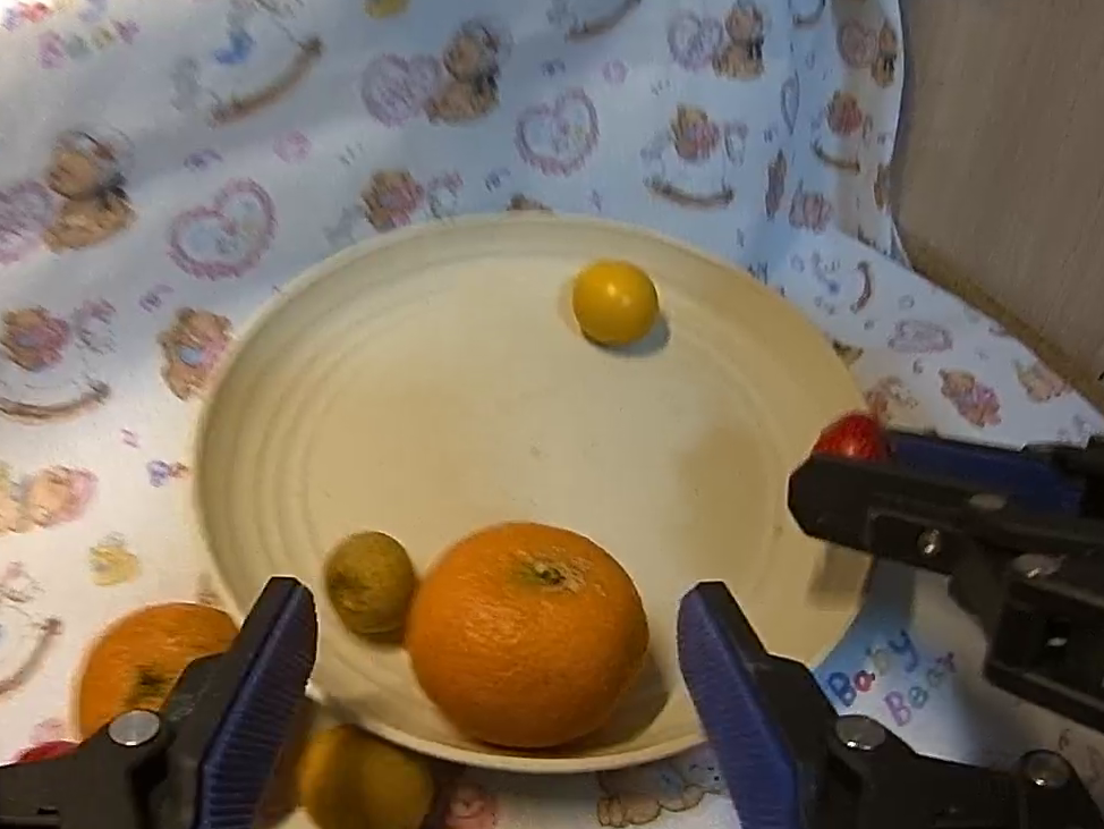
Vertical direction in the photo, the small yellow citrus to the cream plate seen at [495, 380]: up.
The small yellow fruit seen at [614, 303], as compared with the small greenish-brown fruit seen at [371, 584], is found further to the right in the image.
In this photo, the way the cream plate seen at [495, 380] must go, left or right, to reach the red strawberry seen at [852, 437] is right.
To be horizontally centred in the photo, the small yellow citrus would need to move right.
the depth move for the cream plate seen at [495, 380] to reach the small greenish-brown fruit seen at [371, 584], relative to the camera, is closer
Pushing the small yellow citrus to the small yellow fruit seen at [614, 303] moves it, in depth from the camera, farther
